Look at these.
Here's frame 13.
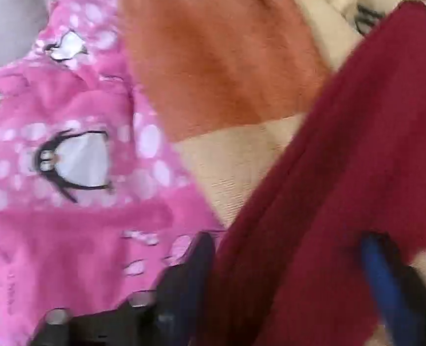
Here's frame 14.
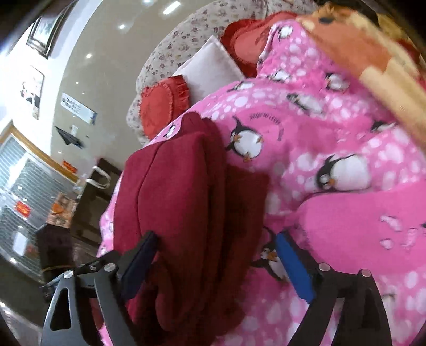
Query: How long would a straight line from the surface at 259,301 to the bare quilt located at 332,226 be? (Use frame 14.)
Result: 87 mm
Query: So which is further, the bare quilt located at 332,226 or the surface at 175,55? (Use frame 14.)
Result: The surface at 175,55
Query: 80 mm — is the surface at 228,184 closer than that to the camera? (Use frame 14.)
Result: No
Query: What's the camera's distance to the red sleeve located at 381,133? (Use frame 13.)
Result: 95 mm
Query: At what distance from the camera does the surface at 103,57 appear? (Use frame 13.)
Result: 220 mm
